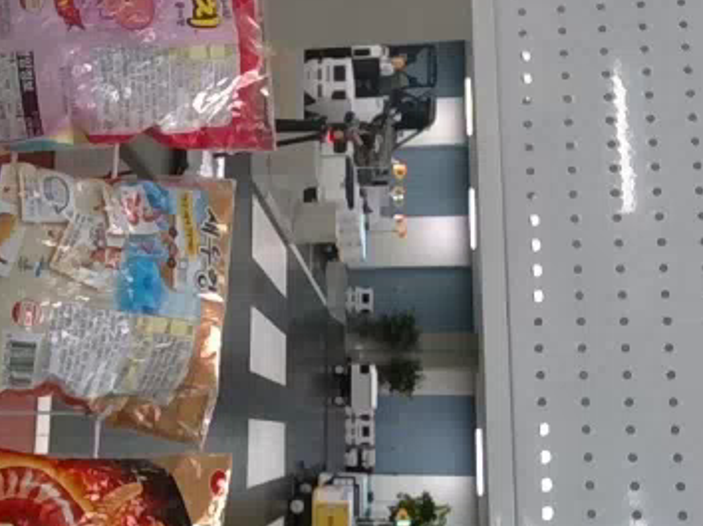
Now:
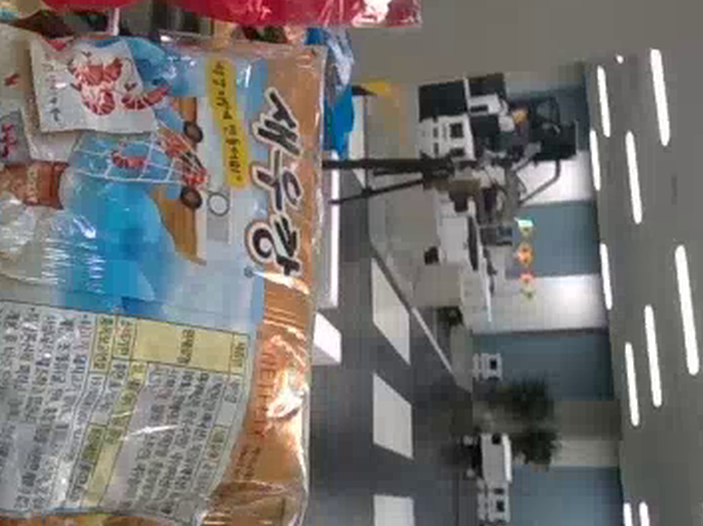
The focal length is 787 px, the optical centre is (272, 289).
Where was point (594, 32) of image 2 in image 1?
[452, 20]
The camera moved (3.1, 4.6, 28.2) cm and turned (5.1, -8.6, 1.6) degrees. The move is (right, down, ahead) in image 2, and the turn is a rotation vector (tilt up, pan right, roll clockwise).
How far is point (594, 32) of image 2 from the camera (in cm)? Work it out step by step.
Match in image 1: (452, 20)
Lens distortion: small
Without the rotation = (452, 20) rotated by (-5.1, 8.6, -1.6) degrees = (568, 79)
Disparity in y = 79 − 32 = 47 px
Pixels from centre = 79 − 289 = -210 px
Depth = (focal length × move down − pixels from centre × move ahead) ÷ disparity = (787 × 4.6 − (-210) × 28.2) ÷ 47 = (3620.2 − (-5922)) ÷ 47 = 9542.2 ÷ 47 = 203.0 cm
